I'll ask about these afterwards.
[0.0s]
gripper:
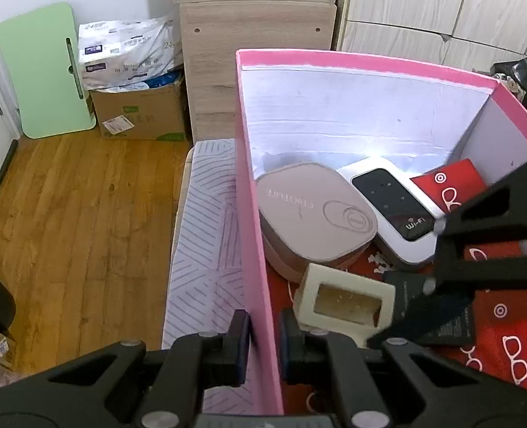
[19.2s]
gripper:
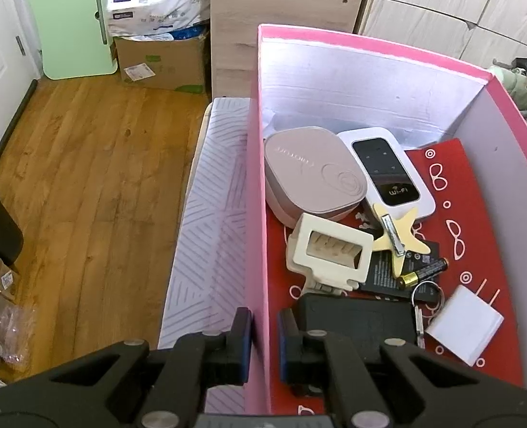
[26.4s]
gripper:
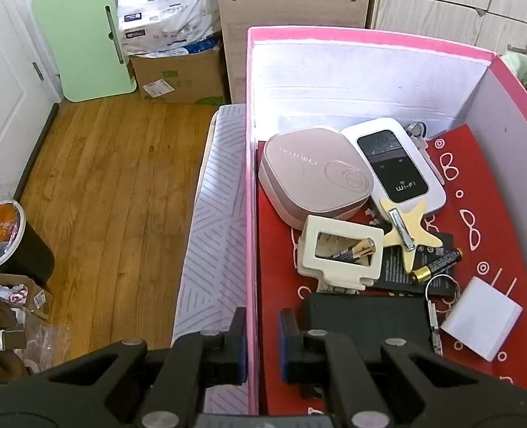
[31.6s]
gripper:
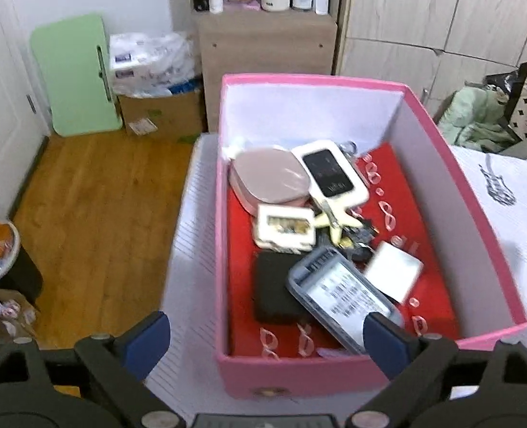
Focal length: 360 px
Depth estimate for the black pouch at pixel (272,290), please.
28.1 cm

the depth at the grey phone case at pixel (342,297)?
28.0 cm

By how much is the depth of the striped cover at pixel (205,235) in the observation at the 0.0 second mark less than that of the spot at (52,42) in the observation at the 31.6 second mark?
103.1 cm

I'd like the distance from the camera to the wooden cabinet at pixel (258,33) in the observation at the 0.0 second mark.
96.2 cm

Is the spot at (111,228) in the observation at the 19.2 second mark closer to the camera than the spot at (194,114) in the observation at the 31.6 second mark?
yes

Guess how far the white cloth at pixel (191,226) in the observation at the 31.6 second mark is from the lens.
34.7 cm

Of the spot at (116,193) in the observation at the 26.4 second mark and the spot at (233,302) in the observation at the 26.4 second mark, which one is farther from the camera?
the spot at (116,193) in the observation at the 26.4 second mark

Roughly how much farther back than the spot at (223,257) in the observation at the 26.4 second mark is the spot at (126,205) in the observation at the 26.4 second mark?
92.2 cm

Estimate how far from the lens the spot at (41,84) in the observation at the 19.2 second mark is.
139.6 cm

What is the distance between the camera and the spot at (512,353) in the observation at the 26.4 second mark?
18.1 cm

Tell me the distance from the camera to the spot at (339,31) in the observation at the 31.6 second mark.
106.3 cm

